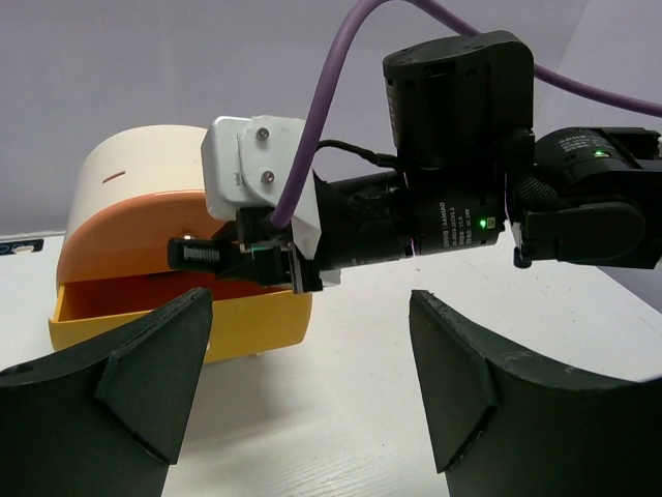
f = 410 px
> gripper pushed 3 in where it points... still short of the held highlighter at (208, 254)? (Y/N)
Y.
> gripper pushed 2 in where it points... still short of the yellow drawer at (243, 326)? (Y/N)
Y.
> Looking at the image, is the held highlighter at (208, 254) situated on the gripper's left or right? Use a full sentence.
The held highlighter at (208, 254) is positioned to the gripper's left.
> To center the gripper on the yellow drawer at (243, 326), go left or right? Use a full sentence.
The lateral correction needed for the yellow drawer at (243, 326) is to the left.
